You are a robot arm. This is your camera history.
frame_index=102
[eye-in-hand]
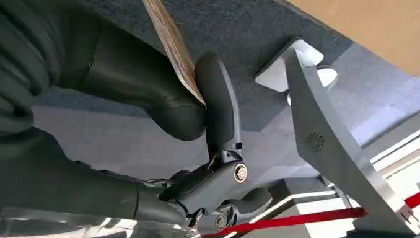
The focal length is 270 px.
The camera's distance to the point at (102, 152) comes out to 1.70 meters.
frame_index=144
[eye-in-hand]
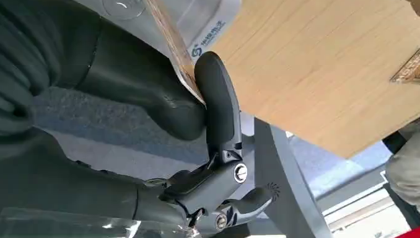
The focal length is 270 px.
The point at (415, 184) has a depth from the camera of 0.73 meters.
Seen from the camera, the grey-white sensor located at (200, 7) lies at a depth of 0.19 meters.
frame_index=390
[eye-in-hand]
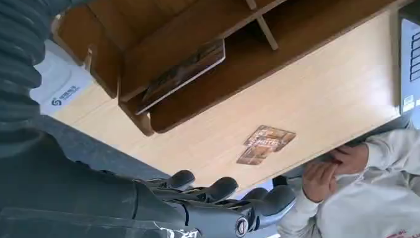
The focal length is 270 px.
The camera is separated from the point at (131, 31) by 0.21 meters.
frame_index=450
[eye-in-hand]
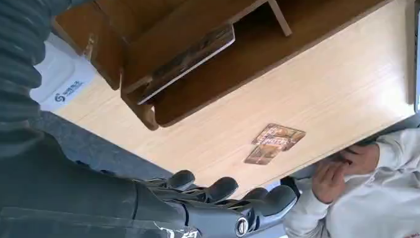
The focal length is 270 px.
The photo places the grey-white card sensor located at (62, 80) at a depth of 0.26 meters.
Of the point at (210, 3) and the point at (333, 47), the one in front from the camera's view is the point at (210, 3).
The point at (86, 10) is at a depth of 0.18 meters.
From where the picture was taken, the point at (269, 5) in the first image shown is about 1.17 meters away.
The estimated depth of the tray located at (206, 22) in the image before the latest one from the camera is 0.18 meters.
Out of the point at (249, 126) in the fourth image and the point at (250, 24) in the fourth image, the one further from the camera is the point at (249, 126) in the fourth image.
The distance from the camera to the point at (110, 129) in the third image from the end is 1.46 meters.
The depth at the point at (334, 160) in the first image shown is 1.12 meters.
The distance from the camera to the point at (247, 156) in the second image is 1.99 meters.
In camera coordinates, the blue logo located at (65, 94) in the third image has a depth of 0.28 meters.
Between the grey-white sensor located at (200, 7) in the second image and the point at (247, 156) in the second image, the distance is 1.86 meters.
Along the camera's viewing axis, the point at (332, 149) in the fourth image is 0.53 meters out.
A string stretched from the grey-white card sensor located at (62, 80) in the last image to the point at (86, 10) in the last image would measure 0.11 meters.
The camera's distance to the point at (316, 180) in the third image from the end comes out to 2.79 meters.
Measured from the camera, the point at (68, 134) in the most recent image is 1.45 meters away.
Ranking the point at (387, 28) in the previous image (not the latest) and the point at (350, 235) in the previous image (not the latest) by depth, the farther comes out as the point at (350, 235) in the previous image (not the latest).
